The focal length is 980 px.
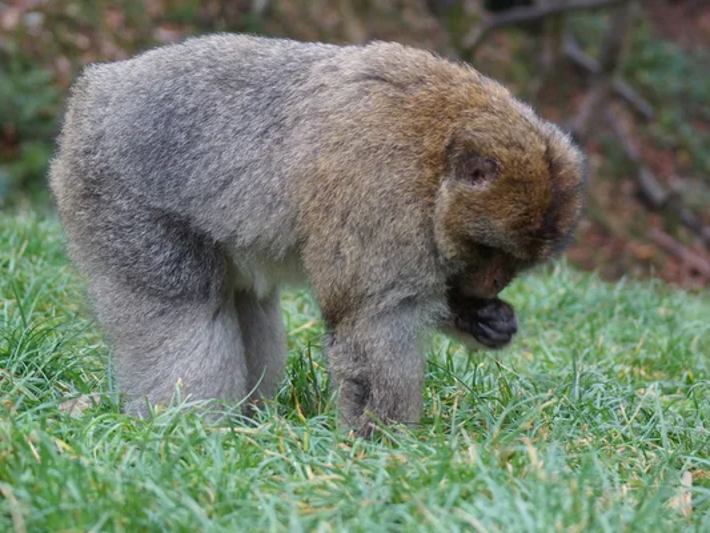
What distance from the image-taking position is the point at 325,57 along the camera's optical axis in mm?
4558

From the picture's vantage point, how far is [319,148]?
4.24 m

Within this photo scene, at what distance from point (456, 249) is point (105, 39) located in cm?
943

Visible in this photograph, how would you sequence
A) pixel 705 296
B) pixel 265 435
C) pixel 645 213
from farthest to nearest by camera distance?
pixel 645 213
pixel 705 296
pixel 265 435

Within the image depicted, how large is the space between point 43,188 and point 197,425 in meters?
7.68

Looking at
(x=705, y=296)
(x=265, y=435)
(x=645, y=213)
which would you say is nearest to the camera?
(x=265, y=435)

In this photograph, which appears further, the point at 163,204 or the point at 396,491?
the point at 163,204

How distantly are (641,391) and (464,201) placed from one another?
5.47 ft

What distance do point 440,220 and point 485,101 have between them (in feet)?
2.05

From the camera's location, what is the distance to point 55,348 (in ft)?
15.2

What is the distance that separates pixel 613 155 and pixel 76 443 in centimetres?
1333

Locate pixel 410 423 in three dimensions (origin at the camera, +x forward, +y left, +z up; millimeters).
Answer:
(4106, -235, -658)

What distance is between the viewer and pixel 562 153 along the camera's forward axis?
421 centimetres

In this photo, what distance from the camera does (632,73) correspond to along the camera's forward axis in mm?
17916

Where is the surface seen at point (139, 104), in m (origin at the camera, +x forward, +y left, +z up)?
(4.52, 0.99, 0.75)

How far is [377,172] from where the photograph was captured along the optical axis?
162 inches

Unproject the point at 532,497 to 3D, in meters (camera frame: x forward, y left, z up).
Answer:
(3.24, -0.59, -0.77)

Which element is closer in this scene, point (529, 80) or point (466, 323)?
point (466, 323)

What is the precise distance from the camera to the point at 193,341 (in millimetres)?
4368

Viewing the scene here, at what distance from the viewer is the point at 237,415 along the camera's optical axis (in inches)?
163

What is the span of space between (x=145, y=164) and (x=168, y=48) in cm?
71

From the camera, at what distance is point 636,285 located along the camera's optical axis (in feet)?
25.5

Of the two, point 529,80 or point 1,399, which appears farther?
point 529,80
